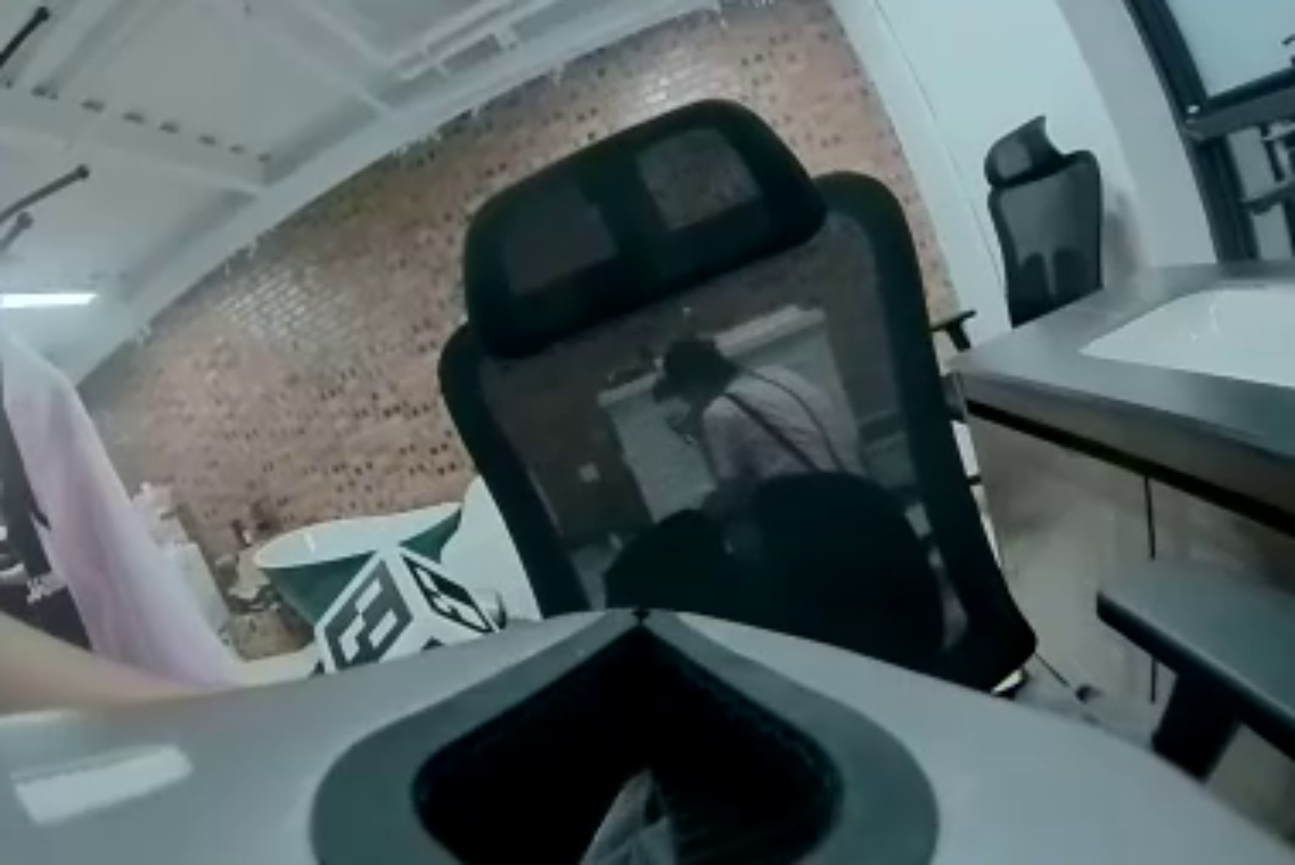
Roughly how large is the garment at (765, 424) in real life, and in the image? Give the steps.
Real size ≈ 13.9 cm
Edge pixels: (703, 432), (846, 415)
Size in the image = √((846 − 703)² + (432 − 415)²) = 144 px
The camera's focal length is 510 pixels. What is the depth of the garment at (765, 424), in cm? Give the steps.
Depth = focal length × real size ÷ size in the image = 510 × 13.9 ÷ 144 = 49.2 cm
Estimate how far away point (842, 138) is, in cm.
242.7
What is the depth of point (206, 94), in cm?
189.5
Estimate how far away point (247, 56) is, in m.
1.836
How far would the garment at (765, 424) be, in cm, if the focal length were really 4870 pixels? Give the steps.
Depth = focal length × real size ÷ size in the image = 4870 × 13.9 ÷ 144 = 470.1 cm
